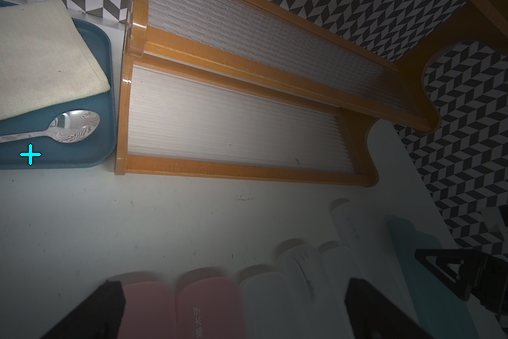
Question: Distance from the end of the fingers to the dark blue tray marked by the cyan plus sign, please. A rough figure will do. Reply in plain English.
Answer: The dark blue tray marked by the cyan plus sign sits 27 cm from the gripper's fingertips.

